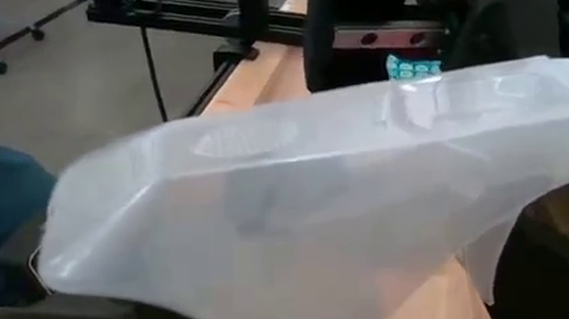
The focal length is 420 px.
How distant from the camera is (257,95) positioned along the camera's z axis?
1.764 ft

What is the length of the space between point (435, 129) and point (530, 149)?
18mm

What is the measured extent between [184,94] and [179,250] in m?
2.067

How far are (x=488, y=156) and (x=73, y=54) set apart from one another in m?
2.728

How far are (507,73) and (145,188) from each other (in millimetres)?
64

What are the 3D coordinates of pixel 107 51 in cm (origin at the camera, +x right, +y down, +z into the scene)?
(-99.9, -61.7, 245.6)

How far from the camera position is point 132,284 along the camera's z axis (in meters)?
0.064

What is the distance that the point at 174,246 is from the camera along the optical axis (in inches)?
2.66

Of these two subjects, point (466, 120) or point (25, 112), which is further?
point (25, 112)

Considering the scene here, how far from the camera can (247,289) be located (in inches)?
3.04

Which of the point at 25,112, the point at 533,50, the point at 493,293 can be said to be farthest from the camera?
the point at 25,112

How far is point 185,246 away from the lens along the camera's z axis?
6.8cm

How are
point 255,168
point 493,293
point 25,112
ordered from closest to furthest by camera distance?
1. point 255,168
2. point 493,293
3. point 25,112

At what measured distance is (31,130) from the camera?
1905 mm

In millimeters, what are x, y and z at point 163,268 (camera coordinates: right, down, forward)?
(-18, 17, 67)

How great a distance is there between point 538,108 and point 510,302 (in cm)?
3.9

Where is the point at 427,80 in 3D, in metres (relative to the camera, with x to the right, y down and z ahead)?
(0.026, -0.014, 0.074)

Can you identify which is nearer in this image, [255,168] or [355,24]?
[255,168]

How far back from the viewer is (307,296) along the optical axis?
8.2cm

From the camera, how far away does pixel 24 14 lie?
2.884 metres

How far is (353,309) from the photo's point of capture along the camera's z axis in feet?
0.288

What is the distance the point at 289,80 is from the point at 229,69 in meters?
0.088

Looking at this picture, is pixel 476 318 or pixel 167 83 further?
pixel 167 83
